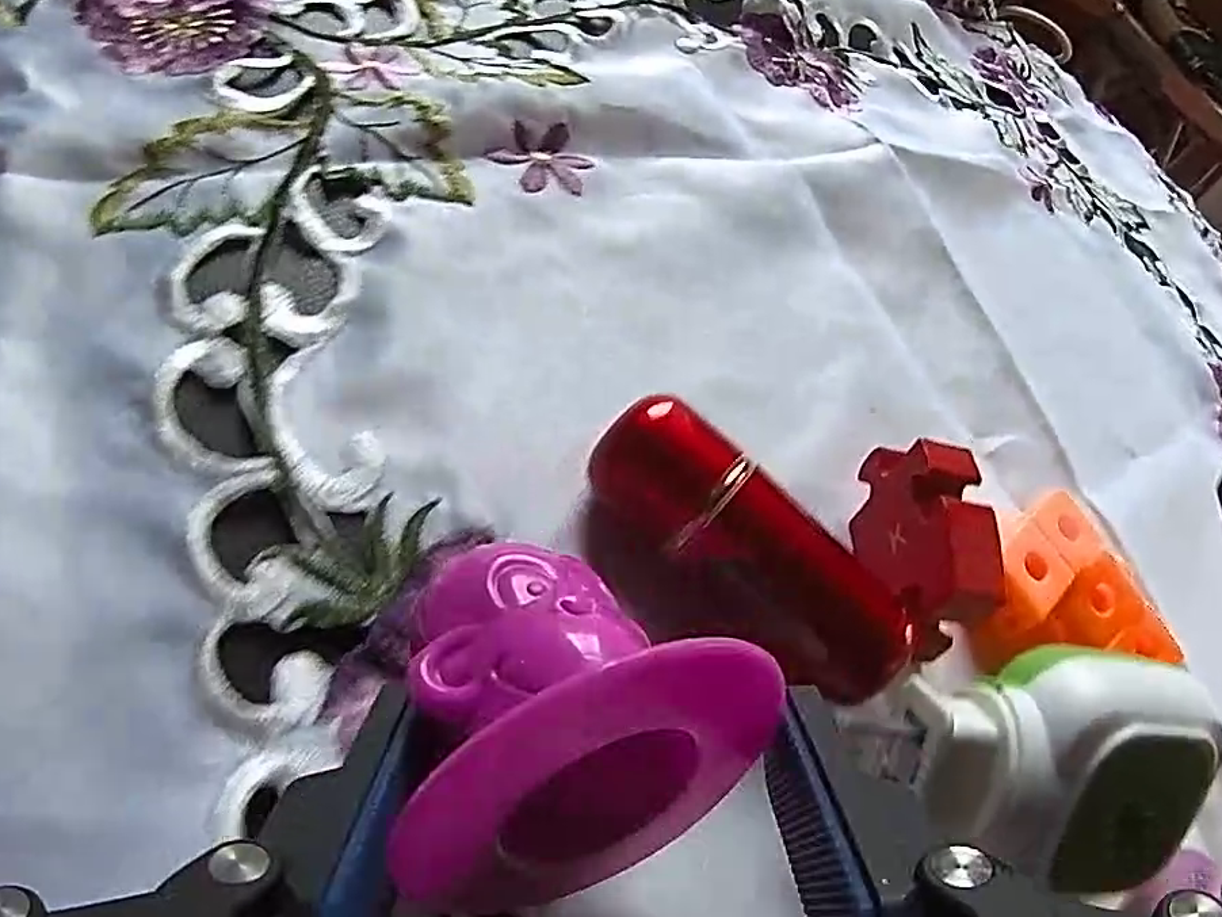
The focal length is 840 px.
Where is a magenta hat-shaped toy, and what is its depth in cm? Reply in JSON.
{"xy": [599, 742], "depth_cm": 9.1}
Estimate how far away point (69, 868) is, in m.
0.097
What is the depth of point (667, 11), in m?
0.281
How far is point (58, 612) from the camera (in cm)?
11.6
